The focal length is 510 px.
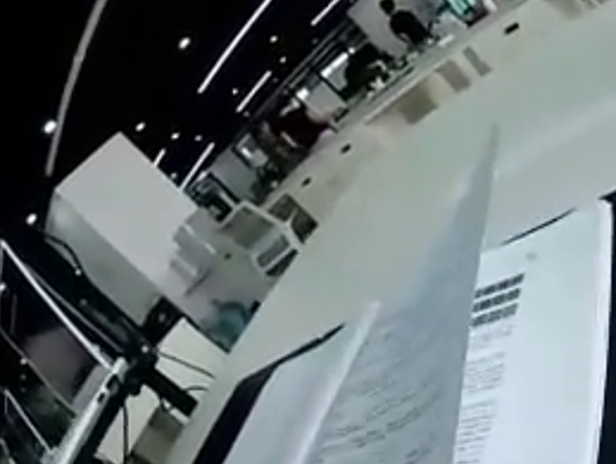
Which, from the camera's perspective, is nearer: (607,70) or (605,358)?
(605,358)

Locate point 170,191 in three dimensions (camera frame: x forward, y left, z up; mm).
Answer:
(4879, 1370, 446)

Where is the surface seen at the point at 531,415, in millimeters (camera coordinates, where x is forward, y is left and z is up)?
(163, -82, -66)

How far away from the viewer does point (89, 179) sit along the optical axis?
4582 mm

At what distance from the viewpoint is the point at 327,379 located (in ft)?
1.170

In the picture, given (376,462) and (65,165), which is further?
(65,165)

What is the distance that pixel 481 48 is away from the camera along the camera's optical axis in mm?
2175

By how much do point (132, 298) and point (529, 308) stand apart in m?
4.686

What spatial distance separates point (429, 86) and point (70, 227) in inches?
133.57

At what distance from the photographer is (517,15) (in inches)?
78.94

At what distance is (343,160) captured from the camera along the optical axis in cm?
282.7

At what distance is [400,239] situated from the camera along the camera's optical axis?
49.9 centimetres

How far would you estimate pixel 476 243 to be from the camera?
32.6 cm

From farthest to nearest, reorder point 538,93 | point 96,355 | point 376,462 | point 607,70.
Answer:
point 96,355, point 538,93, point 607,70, point 376,462

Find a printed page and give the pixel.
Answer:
(393, 424)

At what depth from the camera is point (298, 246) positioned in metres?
3.358

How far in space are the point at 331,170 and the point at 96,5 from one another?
2.067 meters

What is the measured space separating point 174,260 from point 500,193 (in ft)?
14.076
